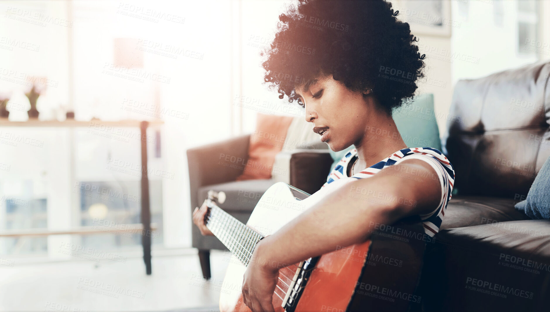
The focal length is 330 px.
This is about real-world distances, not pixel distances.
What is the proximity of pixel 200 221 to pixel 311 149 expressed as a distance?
2.23 ft

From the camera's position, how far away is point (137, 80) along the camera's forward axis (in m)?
2.34

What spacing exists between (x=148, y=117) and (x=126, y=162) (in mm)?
362

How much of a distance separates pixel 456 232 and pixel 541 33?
272 cm

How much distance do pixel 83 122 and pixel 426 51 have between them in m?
2.42

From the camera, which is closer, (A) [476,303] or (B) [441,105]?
(A) [476,303]

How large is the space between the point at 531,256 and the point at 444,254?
17cm

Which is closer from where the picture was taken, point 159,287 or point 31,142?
point 159,287

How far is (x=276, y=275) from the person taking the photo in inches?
23.7

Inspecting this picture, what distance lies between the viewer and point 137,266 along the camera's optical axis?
2.04 m

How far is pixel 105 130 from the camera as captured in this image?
2.28 m

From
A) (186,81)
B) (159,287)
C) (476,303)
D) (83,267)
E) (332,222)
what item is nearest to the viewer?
(332,222)

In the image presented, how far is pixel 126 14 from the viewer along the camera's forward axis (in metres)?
2.29

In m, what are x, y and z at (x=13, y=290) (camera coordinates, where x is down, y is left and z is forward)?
(0.67, 1.31, 1.66)

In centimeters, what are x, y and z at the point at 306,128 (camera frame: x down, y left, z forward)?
(-17, -20, 204)

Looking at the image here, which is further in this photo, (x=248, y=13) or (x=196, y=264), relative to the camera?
(x=248, y=13)

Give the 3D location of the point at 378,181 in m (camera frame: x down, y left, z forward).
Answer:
(0.04, -0.17, 0.53)

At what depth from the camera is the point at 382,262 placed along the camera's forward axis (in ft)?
1.68

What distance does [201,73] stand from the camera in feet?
8.09

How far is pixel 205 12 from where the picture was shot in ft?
8.09

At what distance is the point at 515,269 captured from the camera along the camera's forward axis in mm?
596

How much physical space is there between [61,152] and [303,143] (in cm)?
168

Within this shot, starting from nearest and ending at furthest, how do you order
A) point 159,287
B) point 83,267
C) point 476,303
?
point 476,303
point 159,287
point 83,267
